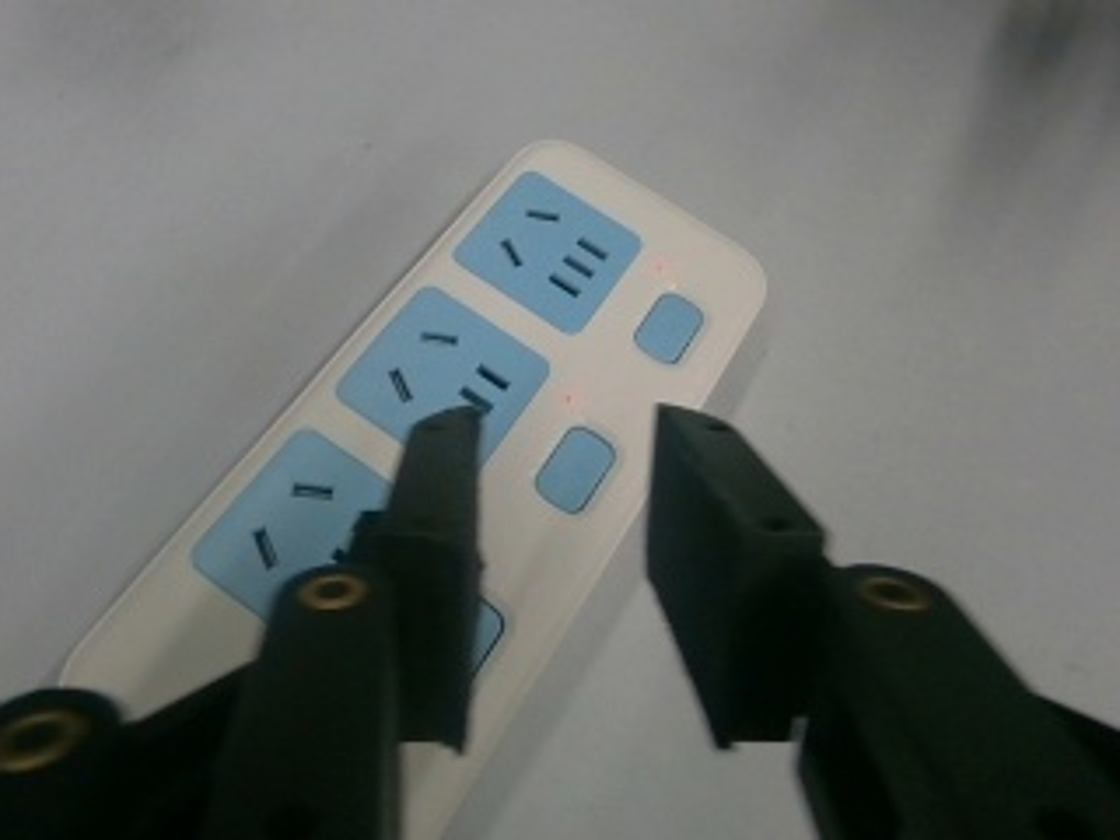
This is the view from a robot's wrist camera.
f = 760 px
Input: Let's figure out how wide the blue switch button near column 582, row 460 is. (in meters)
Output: I'd estimate 0.012 m.
